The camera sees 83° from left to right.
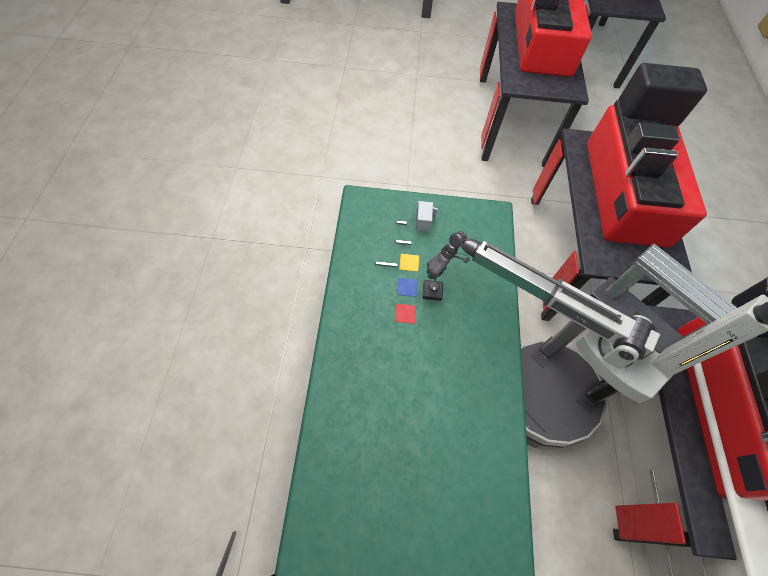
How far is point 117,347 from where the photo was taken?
9.107ft

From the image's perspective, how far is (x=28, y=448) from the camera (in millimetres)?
2473

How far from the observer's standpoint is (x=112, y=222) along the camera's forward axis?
3.22 metres

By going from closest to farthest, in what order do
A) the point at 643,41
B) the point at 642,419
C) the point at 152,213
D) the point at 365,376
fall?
the point at 365,376 → the point at 642,419 → the point at 152,213 → the point at 643,41

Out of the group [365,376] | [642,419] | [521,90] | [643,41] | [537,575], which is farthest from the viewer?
[643,41]

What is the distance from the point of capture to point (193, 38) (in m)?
4.29

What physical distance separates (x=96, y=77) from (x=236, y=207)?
81.86 inches

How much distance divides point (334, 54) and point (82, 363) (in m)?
3.49

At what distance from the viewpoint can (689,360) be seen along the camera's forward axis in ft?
5.39

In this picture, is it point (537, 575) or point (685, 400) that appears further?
point (537, 575)

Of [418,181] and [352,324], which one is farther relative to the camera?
[418,181]

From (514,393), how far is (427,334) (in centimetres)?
48.3

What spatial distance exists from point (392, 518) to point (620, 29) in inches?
213.32

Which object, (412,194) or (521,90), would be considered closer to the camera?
(412,194)

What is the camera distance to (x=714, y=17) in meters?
4.91

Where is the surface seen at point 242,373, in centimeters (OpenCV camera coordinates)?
(-89.6, 54.2, 273.4)

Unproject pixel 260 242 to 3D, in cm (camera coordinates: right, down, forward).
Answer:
(-91.6, -33.7, 320.1)

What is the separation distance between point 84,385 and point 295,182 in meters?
2.02

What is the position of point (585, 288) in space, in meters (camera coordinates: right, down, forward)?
(1.469, 0.004, 3.146)

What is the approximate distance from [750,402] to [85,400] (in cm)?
341.3

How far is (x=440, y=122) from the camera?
389.2 centimetres

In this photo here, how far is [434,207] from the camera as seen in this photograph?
8.141 ft

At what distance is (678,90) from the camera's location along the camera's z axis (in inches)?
89.82
